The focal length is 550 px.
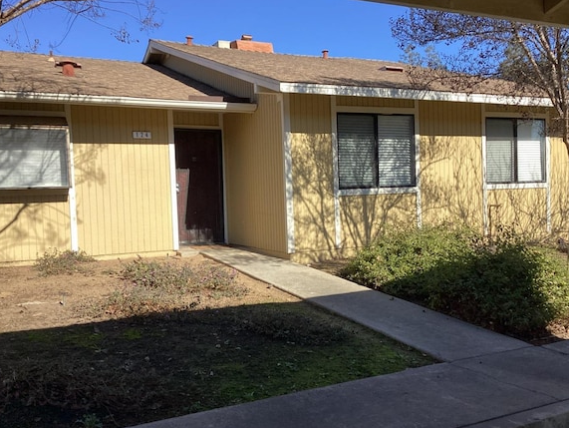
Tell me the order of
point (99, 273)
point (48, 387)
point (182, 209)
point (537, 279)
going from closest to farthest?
1. point (48, 387)
2. point (537, 279)
3. point (99, 273)
4. point (182, 209)

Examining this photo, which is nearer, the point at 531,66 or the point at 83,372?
the point at 83,372

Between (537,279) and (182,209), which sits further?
(182,209)

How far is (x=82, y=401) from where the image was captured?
4.09 metres

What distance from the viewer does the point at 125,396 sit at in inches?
164

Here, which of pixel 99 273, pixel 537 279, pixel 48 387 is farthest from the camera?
pixel 99 273

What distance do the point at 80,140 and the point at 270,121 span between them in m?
3.54

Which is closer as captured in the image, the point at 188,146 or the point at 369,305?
the point at 369,305

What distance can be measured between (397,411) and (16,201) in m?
8.06

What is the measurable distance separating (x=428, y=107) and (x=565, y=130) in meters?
3.05

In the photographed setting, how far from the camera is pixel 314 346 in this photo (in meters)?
5.71

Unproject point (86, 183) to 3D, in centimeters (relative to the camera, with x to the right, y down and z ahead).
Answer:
(-368, -57, 1021)

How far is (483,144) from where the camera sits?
12421mm

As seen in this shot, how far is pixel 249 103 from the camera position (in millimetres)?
10957

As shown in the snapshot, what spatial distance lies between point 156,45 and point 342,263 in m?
8.42

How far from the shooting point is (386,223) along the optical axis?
11070 millimetres

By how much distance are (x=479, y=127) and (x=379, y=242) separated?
4.87 meters

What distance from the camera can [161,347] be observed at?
544 cm

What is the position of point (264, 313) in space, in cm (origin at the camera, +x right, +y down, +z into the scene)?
(-24, 119, 657)

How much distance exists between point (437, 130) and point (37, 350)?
9.22 metres

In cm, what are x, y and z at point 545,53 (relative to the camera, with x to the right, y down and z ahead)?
(426, -262, 902)

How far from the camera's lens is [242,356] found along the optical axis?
5.31m

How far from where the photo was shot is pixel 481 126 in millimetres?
12411
